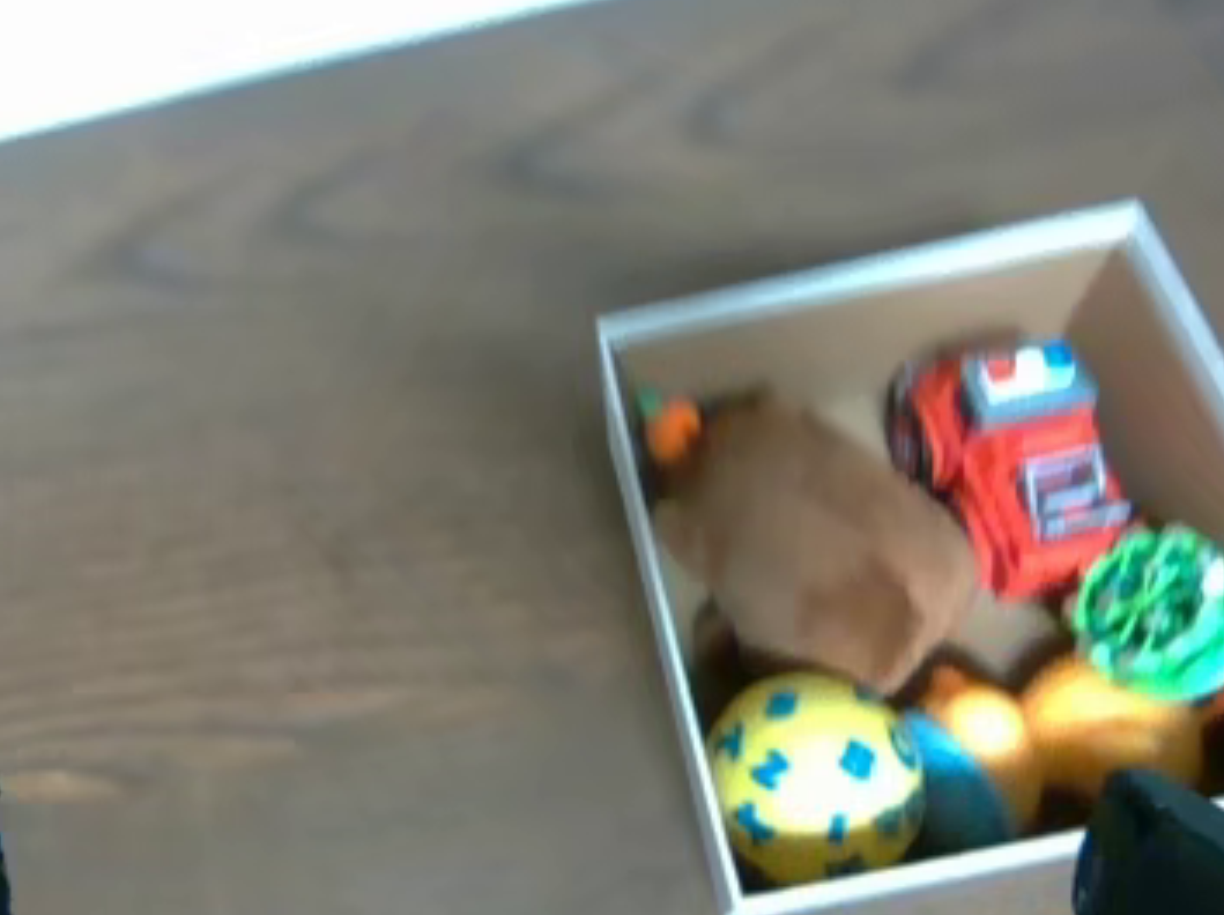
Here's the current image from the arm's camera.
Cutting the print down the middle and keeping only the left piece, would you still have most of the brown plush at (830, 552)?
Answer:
no
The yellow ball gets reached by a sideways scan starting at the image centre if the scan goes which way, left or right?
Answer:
right
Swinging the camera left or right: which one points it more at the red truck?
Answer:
right
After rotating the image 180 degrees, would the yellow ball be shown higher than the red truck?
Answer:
yes
